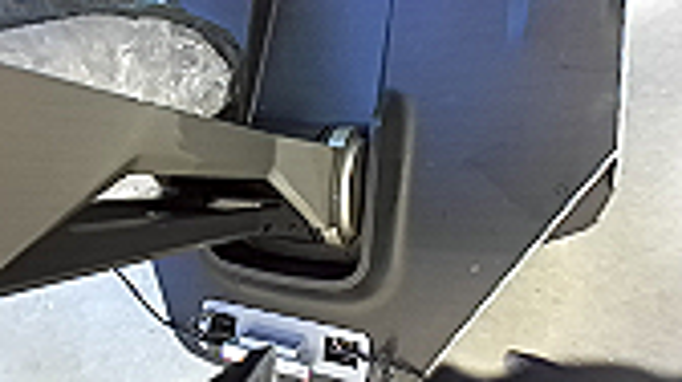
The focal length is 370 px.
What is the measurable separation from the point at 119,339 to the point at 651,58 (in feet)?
3.685

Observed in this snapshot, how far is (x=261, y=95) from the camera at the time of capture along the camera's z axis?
1.614ft

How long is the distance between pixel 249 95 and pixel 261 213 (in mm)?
271

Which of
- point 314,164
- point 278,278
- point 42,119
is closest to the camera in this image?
point 42,119

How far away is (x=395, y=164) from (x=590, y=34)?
0.726 ft

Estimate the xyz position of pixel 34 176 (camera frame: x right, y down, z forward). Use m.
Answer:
(-0.102, -0.005, 0.122)

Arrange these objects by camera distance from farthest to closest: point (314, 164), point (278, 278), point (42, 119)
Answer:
point (278, 278)
point (314, 164)
point (42, 119)

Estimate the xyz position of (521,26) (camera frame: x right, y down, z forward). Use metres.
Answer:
(0.182, -0.166, 0.368)

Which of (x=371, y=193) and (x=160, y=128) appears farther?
(x=371, y=193)

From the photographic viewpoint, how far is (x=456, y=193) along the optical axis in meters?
0.372

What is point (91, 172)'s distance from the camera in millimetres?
140

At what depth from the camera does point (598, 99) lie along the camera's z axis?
34.6cm

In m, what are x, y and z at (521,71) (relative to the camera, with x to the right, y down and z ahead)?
(0.181, -0.120, 0.366)

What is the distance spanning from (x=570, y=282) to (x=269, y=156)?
22.49 inches

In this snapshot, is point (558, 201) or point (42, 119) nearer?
point (42, 119)

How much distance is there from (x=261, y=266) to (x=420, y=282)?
7.31 inches

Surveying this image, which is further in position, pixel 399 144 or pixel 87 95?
pixel 399 144

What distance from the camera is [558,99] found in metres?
0.357

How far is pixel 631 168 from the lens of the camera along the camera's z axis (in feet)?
1.887

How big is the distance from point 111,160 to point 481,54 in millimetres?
353

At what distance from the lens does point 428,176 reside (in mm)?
379

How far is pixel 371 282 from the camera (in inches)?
15.22

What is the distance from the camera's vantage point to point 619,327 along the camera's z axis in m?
0.584
